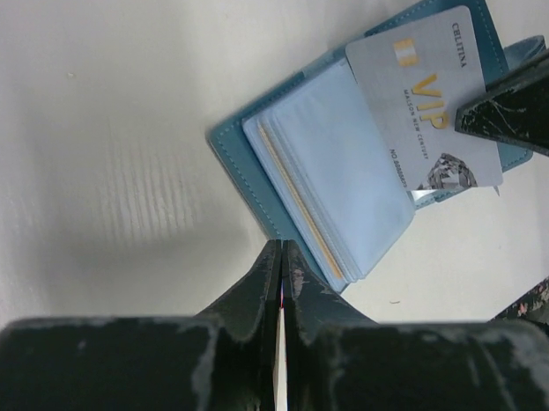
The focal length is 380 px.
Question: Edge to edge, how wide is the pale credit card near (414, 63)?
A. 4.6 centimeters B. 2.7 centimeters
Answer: A

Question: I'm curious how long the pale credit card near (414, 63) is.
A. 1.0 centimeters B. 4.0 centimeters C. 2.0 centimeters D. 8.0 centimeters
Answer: D

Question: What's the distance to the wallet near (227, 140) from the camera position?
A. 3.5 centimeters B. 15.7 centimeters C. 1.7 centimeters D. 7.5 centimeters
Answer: B

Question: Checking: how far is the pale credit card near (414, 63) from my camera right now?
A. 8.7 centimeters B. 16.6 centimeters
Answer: B

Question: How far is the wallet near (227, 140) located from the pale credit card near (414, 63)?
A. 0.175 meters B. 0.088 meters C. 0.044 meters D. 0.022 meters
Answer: B

